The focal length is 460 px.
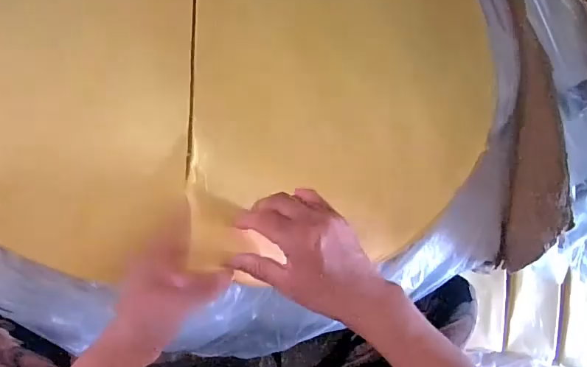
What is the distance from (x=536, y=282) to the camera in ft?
2.520

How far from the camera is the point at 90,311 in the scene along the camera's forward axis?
36.7 centimetres

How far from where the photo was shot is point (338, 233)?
347 millimetres

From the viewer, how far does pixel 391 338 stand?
327 millimetres

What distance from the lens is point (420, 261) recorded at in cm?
48.8

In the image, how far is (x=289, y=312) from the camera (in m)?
0.476

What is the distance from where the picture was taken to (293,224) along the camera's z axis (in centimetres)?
34.8

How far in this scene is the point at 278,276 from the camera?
35.2 centimetres

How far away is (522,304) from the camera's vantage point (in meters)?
0.753
